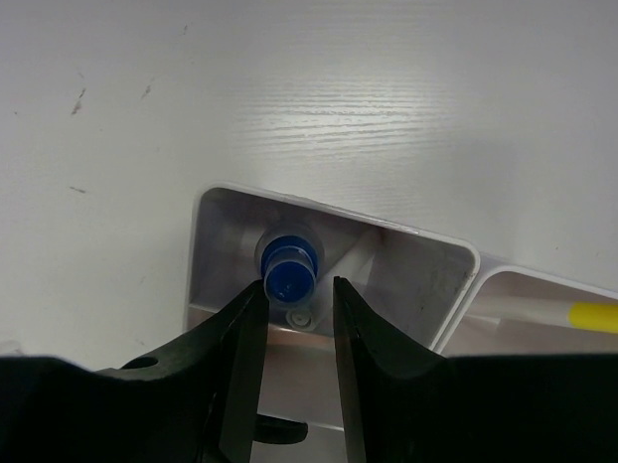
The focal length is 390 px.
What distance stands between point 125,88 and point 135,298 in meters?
0.132

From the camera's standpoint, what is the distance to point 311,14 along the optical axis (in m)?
0.241

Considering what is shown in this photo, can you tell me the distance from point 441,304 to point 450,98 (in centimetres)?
15.8

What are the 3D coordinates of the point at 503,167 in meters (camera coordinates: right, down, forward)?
(0.128, -0.042, 0.256)

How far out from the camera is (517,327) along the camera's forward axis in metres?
0.249

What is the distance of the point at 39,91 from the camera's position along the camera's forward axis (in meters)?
0.239

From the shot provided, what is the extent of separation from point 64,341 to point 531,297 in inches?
11.24

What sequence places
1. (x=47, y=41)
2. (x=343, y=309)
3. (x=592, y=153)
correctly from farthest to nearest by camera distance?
(x=592, y=153) > (x=47, y=41) > (x=343, y=309)

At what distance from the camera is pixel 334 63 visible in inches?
9.63

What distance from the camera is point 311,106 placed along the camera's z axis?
247 millimetres

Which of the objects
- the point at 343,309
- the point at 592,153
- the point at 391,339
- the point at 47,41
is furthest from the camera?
the point at 592,153

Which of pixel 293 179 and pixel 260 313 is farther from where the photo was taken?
pixel 293 179

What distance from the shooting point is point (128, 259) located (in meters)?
0.253

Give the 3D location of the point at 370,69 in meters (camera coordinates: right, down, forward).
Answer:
(0.038, -0.102, 0.246)

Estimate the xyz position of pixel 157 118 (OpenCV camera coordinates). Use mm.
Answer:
(-94, -70, 244)

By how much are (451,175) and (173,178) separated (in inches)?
7.04

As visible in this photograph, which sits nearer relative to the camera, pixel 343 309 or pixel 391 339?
pixel 391 339

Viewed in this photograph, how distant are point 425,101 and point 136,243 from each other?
0.206 m

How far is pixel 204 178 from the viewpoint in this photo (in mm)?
249

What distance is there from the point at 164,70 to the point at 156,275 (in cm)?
12.9

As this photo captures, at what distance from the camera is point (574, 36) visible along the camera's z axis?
24.8cm

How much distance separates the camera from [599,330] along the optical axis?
0.565 ft

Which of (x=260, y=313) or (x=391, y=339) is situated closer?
(x=391, y=339)
